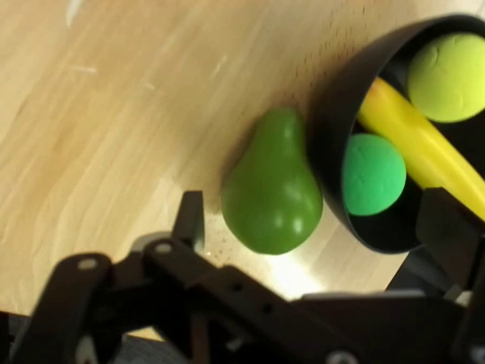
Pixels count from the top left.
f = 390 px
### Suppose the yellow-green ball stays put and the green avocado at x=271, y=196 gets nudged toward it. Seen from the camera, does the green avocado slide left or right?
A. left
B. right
B

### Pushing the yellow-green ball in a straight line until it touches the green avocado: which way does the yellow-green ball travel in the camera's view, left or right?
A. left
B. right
A

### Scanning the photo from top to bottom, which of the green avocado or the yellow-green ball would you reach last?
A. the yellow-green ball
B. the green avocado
B

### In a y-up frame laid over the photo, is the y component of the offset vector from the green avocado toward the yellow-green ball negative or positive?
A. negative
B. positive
B

